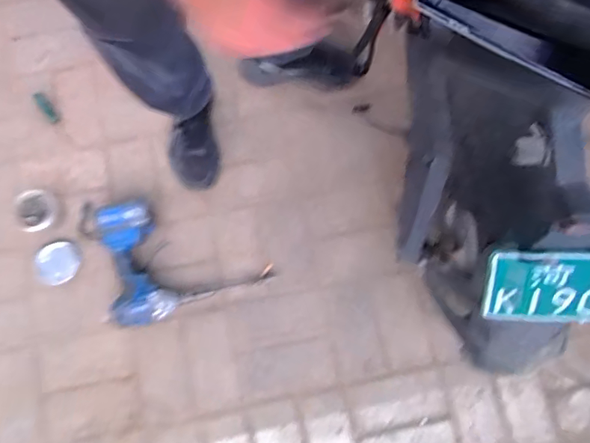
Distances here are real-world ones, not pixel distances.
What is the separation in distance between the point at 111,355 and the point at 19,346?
19.3 cm

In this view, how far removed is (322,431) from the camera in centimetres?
85.2

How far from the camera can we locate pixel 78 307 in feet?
2.841

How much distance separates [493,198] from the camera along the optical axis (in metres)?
0.607

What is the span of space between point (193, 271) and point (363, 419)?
0.444 meters

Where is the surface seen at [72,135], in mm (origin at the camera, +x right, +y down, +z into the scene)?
(-489, -190, 925)

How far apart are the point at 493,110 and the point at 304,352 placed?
1.833 feet

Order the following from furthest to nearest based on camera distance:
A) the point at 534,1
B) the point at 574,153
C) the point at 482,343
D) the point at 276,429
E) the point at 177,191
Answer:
the point at 177,191 > the point at 276,429 > the point at 482,343 > the point at 574,153 > the point at 534,1

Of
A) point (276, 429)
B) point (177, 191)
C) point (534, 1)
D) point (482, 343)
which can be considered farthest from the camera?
point (177, 191)

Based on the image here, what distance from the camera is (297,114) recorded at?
0.990 m

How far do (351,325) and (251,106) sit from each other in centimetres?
52.4

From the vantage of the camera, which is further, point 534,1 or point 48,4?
point 48,4

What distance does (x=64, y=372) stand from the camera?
837 mm

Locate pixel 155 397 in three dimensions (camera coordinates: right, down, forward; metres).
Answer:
(-0.274, 0.345, 0.834)

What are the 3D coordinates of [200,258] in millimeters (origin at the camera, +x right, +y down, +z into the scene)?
(-198, 77, 899)

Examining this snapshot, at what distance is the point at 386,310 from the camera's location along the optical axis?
0.899 meters

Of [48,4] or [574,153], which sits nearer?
[574,153]

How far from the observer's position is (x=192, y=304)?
0.887 meters

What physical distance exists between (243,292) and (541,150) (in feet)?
2.142

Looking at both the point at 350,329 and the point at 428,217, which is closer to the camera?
the point at 428,217

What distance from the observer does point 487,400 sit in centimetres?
91.1

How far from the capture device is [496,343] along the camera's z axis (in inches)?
25.40

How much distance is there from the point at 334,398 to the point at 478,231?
43.5 cm
